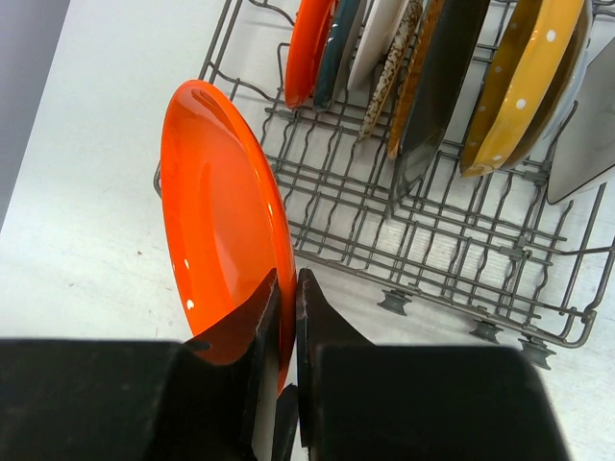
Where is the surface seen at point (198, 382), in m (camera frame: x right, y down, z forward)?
(-0.011, 0.015, 0.038)

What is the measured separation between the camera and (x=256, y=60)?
0.495m

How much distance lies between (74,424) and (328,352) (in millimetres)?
22

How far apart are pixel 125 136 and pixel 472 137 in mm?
458

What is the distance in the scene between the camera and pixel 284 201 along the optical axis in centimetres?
45.3

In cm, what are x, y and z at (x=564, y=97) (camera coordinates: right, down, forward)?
(19.1, -10.3, 27.6)

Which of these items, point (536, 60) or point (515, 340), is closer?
point (536, 60)

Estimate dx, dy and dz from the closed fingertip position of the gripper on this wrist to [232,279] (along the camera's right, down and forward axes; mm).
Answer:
(-35, 7, 54)

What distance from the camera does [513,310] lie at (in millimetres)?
384

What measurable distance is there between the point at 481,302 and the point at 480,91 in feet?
0.766

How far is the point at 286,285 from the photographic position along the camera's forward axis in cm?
12.1

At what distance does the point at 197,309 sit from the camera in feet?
0.721

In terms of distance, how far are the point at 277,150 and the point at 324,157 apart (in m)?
0.061

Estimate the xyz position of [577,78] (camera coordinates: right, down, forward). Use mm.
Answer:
(202, -118, 279)

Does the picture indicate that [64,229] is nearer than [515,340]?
No

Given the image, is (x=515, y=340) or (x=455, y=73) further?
(x=515, y=340)

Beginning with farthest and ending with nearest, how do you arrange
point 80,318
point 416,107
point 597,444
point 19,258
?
1. point 19,258
2. point 80,318
3. point 597,444
4. point 416,107

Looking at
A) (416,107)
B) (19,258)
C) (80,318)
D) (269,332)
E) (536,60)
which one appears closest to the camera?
(269,332)

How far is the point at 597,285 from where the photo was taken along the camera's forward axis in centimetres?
37.9

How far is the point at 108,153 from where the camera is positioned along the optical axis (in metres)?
0.540

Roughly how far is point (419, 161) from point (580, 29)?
14.4 cm

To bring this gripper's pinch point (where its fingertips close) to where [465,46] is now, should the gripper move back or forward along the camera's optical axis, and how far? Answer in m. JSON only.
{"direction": "forward", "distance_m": 0.106}

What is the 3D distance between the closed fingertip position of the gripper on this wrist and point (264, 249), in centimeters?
3.0

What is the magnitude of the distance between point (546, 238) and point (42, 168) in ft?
2.249

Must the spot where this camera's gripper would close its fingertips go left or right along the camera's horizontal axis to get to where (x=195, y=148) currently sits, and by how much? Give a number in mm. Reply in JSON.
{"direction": "left", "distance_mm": 54}

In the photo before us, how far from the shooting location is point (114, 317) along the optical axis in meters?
0.513

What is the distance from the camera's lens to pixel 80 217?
1.777 feet
